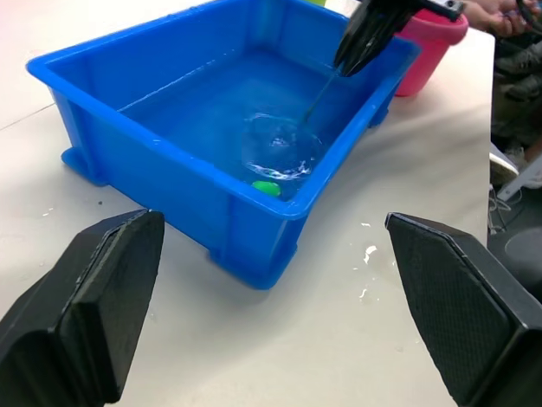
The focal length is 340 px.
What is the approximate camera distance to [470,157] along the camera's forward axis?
37.6cm

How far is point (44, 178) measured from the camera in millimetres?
245

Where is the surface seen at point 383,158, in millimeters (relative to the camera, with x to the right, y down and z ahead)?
(110, -44, 337)

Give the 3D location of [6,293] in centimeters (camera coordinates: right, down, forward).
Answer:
(-15.0, 5.1, 18.9)

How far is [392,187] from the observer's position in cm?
31.0

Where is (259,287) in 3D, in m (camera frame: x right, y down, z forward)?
(-0.008, 0.052, 0.213)

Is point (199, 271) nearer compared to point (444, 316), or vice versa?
point (444, 316)

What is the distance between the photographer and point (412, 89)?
413 mm

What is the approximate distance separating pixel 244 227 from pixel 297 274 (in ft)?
0.20

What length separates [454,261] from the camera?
0.07 metres

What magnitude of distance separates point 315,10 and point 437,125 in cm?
19.5

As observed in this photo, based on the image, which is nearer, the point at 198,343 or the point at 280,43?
the point at 198,343

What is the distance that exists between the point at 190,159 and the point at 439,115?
36.7 cm

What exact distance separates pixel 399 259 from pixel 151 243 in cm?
6.8

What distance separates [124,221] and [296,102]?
30.1 centimetres

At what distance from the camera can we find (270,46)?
39.4cm

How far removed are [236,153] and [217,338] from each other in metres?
0.15

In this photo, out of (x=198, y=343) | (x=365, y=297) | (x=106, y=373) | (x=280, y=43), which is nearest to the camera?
(x=106, y=373)

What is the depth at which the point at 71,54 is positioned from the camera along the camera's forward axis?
0.695 ft

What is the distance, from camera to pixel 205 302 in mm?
207

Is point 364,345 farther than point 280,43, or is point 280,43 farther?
point 280,43

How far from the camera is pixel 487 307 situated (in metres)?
0.06

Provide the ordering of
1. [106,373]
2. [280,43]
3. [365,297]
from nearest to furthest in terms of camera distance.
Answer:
[106,373]
[365,297]
[280,43]
